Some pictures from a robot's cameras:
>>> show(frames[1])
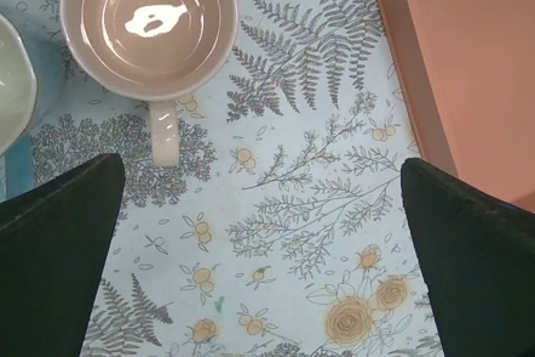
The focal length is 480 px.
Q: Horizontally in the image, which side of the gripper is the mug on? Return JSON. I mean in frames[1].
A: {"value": "left"}
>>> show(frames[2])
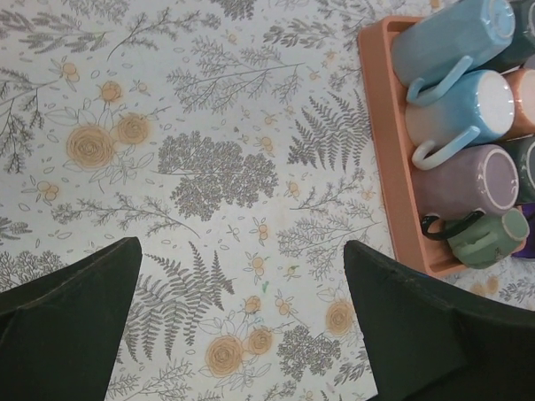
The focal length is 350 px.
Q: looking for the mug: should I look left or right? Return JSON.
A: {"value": "right"}
